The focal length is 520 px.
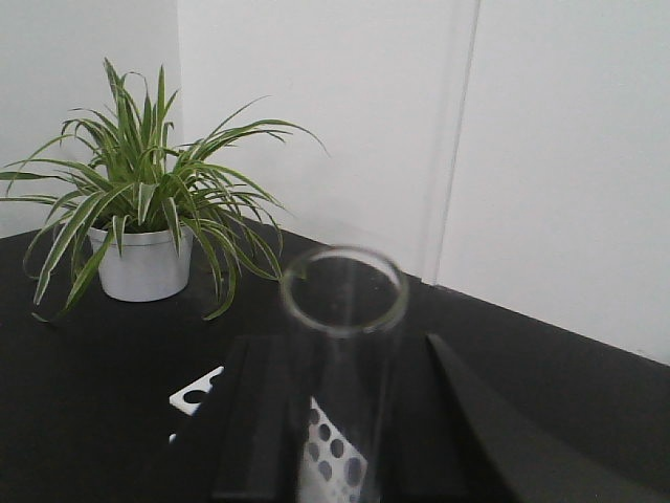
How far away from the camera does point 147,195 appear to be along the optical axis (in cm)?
67.6

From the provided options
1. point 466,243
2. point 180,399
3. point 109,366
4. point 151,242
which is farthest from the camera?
point 466,243

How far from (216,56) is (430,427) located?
1.212 meters

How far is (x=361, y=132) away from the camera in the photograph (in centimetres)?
100.3

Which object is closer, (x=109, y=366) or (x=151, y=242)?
(x=109, y=366)

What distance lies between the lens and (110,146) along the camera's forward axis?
82.8 cm

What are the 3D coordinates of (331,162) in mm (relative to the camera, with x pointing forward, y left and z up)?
(1065, 12, 148)

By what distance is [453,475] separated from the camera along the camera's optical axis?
0.076m

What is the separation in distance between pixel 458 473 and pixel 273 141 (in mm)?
1101

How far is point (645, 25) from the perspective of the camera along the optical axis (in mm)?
704

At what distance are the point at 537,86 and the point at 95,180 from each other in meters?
0.681

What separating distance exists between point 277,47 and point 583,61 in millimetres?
585

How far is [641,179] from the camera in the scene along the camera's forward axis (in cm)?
75.3

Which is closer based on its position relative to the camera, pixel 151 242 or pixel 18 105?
pixel 151 242

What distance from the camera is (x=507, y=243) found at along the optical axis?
89.2cm

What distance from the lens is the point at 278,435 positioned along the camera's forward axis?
8.2 centimetres

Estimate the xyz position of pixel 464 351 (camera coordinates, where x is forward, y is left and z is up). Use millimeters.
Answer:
(792, -193, -177)

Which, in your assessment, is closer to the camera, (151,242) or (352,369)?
(352,369)

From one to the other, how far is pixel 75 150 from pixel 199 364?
2.124 ft

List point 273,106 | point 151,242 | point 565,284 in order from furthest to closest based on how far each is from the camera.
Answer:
1. point 273,106
2. point 565,284
3. point 151,242

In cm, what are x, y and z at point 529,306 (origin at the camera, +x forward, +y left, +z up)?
(89.8, -32.9, -12.3)

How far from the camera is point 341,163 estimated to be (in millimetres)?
1050
